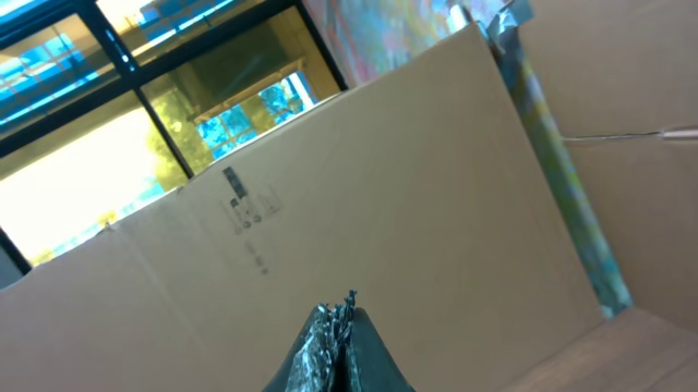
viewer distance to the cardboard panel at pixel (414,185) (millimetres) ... 746
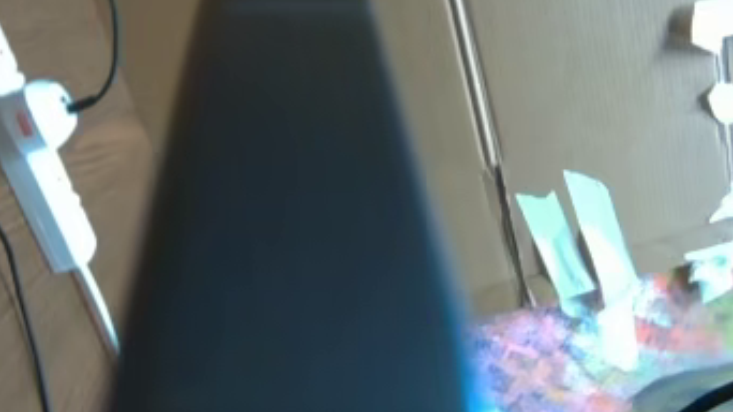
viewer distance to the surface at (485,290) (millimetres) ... 1057
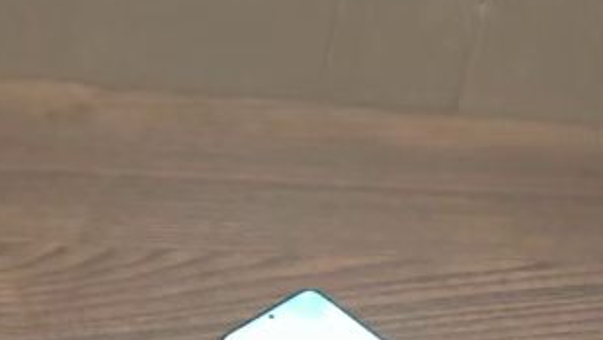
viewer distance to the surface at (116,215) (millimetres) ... 419
